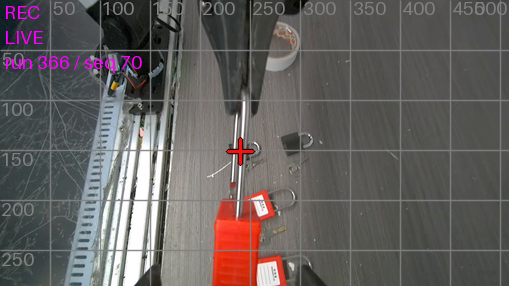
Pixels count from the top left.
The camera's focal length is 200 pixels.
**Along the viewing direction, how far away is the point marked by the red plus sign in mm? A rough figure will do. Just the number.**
99

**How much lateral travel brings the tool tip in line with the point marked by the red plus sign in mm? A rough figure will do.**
6 right

